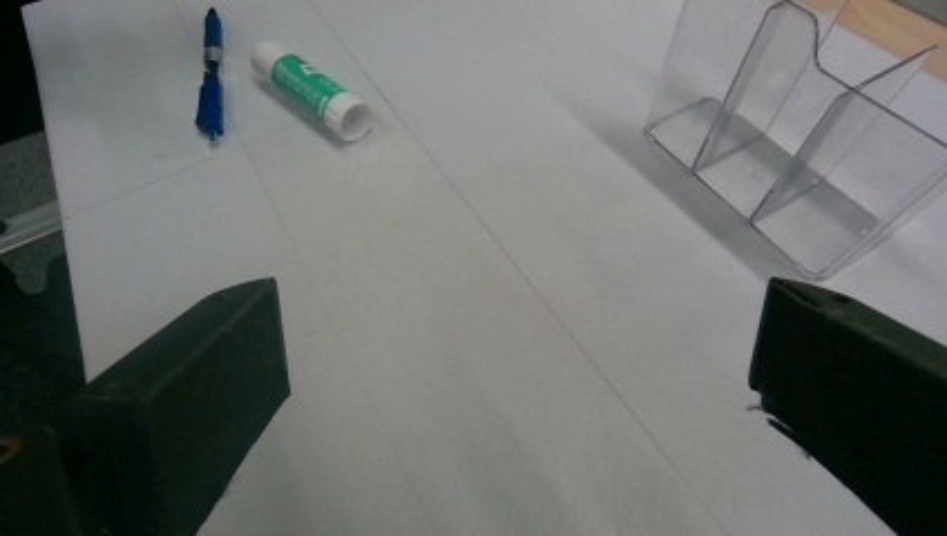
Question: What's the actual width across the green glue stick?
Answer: approx. 21 millimetres

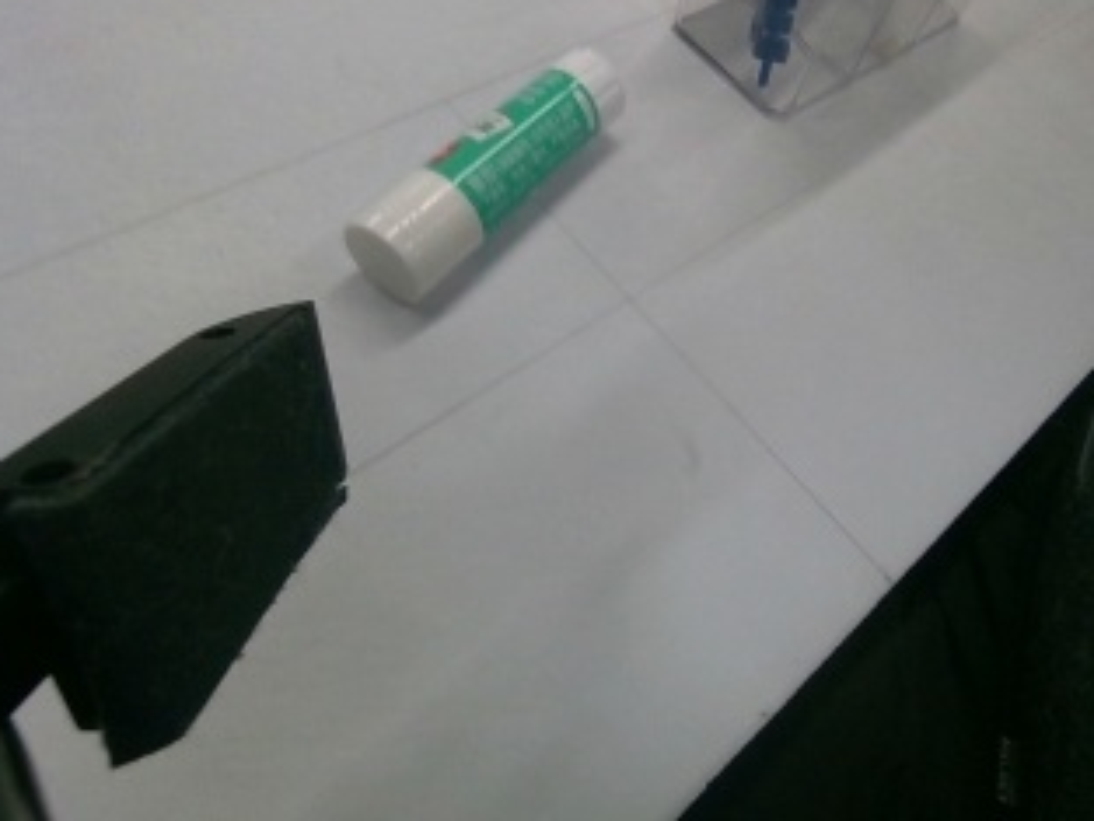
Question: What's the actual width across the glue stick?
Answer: approx. 23 millimetres

